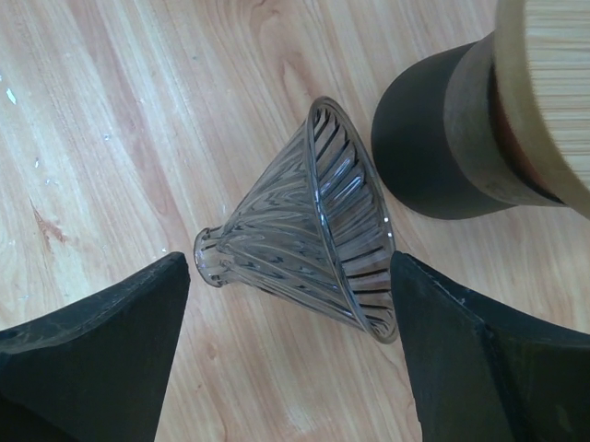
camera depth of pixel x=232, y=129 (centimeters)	21.8
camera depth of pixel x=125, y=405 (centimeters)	9.7
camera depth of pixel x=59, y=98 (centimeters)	21.0
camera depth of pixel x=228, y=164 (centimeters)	21.9
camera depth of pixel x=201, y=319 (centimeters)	22.4
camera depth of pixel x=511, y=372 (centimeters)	7.0
